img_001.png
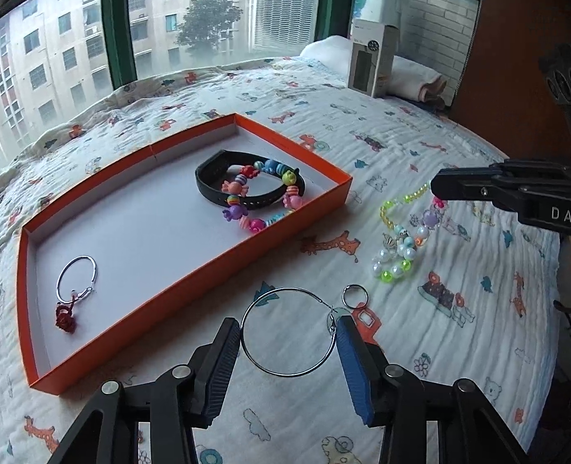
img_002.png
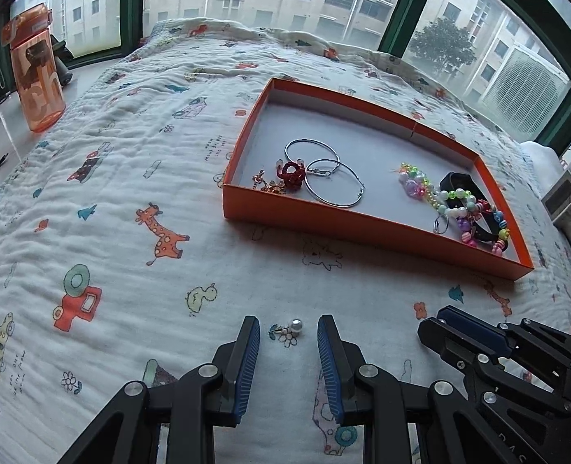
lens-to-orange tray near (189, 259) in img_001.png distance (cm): 18.2
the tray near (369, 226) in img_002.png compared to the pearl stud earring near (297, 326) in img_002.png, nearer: pearl stud earring
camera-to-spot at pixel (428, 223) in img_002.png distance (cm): 19.9
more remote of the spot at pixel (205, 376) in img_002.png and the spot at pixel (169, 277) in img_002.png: spot at pixel (169, 277) in img_002.png
